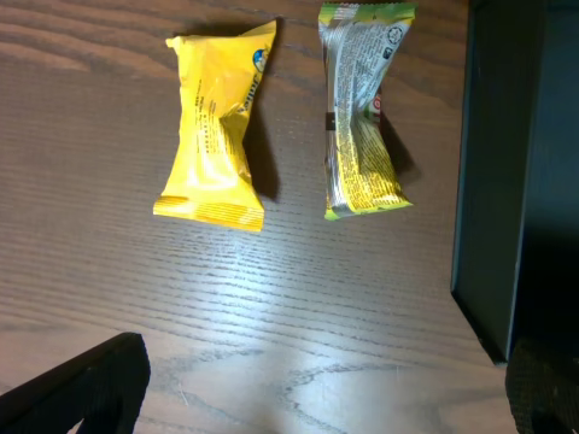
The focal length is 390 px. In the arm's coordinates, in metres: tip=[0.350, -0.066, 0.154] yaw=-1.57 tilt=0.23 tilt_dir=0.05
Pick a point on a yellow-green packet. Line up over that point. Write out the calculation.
Yellow-green packet: at (363, 29)
Going straight down, the gripper lands at: (326, 216)
Offset right in the image ≈ 0.018 m
Offset up in the image ≈ 0.104 m
Image right, in the arm's axes = (cos(yaw), sin(yaw)) = (cos(-1.57), sin(-1.57)) = (0.001, -1.000)
Image up, in the arm's axes = (-sin(yaw), cos(yaw)) = (1.000, 0.001)
Move = offset right * image right + offset up * image up = 0.018 * (0.001, -1.000) + 0.104 * (1.000, 0.001) = (0.104, -0.018) m
Target = tip + move = (0.350, -0.066) + (0.104, -0.018) = (0.454, -0.084) m
Length of the move = sqrt(0.104^2 + (-0.018)^2) = 0.106 m
Already lined up (within 0.02 m)? 0.106 >= 0.02, so no
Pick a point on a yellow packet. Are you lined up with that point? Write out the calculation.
Yellow packet: at (208, 194)
Going straight down, the gripper lands at: (326, 216)
Offset right in the image ≈ -0.068 m
Offset up in the image ≈ 0.016 m
Image right, in the arm's axes = (cos(yaw), sin(yaw)) = (cos(-1.57), sin(-1.57)) = (0.001, -1.000)
Image up, in the arm's axes = (-sin(yaw), cos(yaw)) = (1.000, 0.001)
Move = offset right * image right + offset up * image up = -0.068 * (0.001, -1.000) + 0.016 * (1.000, 0.001) = (0.016, 0.068) m
Target = tip + move = (0.350, -0.066) + (0.016, 0.068) = (0.366, 0.002) m
Length of the move = sqrt(0.016^2 + 0.068^2) = 0.070 m
Lined up (within 0.02 m)? 0.070 >= 0.02, so no
